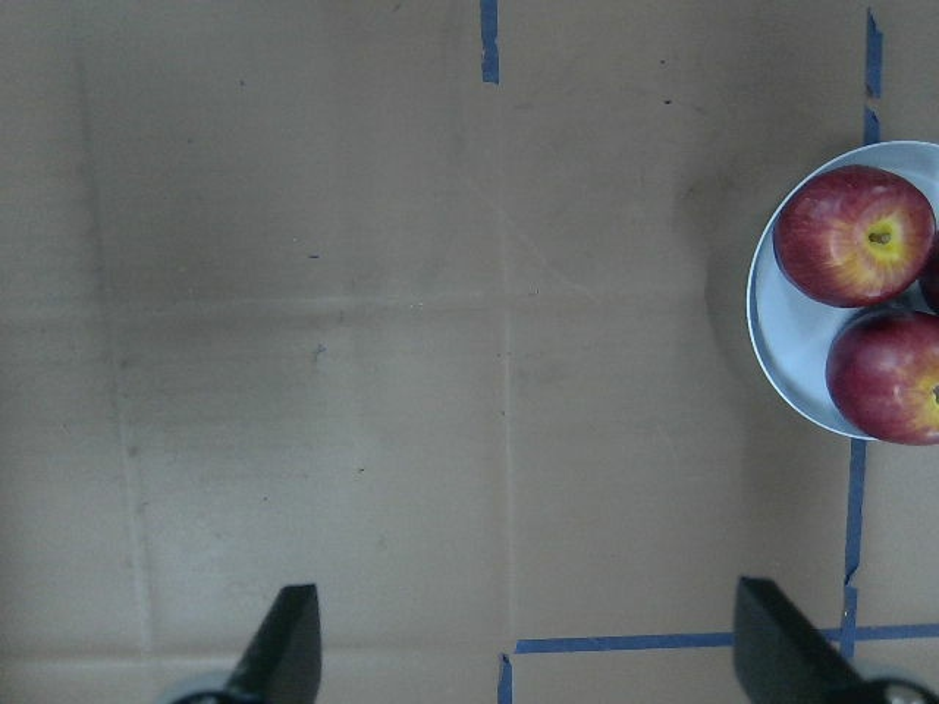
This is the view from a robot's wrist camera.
Operator: How much farther forward along the gripper's axis is the apple located at (856,231) than the fingertips? Give it in cm.
Robot: Projected onto the approach axis, the distance from the fingertips to the apple located at (856,231) comes to 21.4 cm.
Operator: To get the tool pointing straight at the apple located at (856,231), which way do I go and by how much? Give it in cm.
Robot: The gripper is lined up with the apple located at (856,231) once it moves 19.0 cm right and 10.2 cm up.
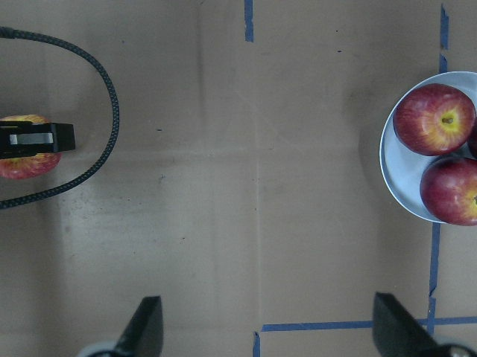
Operator: How much farther forward along the gripper's axis is the dark red apple located at (449,180) than the fingertips? Give it in cm.
Robot: Projected onto the approach axis, the distance from the fingertips to the dark red apple located at (449,180) comes to 22.8 cm.
Operator: To get the tool pointing straight at the dark red apple located at (449,180), which way do I go and by how much? Give it in cm.
Robot: The gripper is lined up with the dark red apple located at (449,180) once it moves 21.8 cm right and 3.4 cm up.
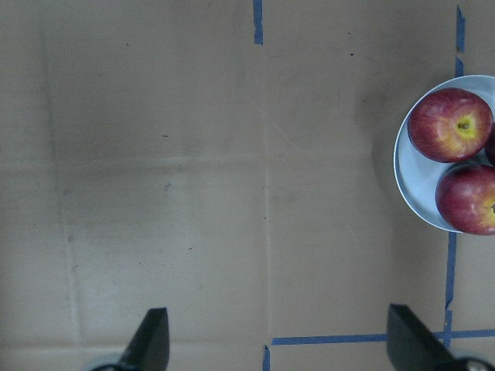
Operator: How much farther forward along the gripper's axis is the apple located at (449,124) than the fingertips? Give it in cm.
Robot: Projected onto the approach axis, the distance from the fingertips to the apple located at (449,124) comes to 21.4 cm.
Operator: To get the tool pointing straight at the apple located at (449,124), which way do I go and by how much? Give it in cm.
Robot: The gripper is lined up with the apple located at (449,124) once it moves 18.8 cm right and 10.0 cm up.
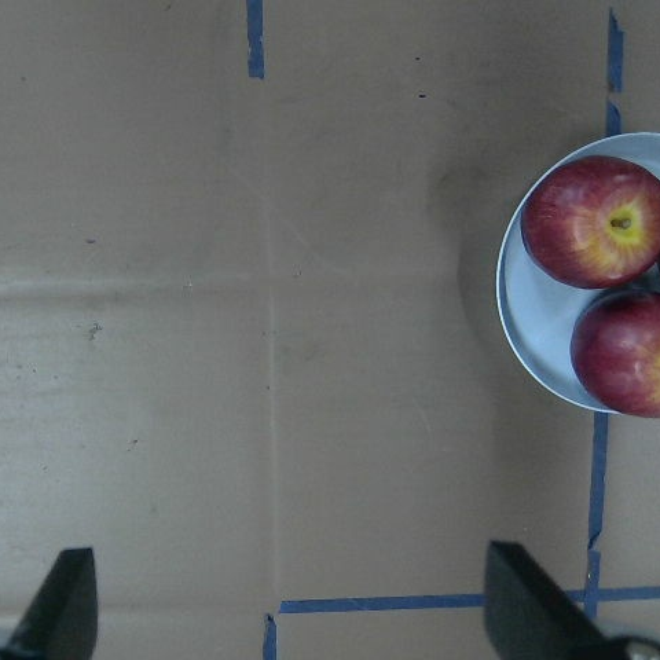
Operator: How much farther forward along the gripper's axis is the apple located at (598,216) than the fingertips? Give it in cm.
Robot: Projected onto the approach axis, the distance from the fingertips to the apple located at (598,216) comes to 21.4 cm.
Operator: To get the tool pointing straight at the apple located at (598,216), which way do I go and by how much? Give it in cm.
Robot: The gripper is lined up with the apple located at (598,216) once it moves 19.0 cm right and 10.2 cm up.
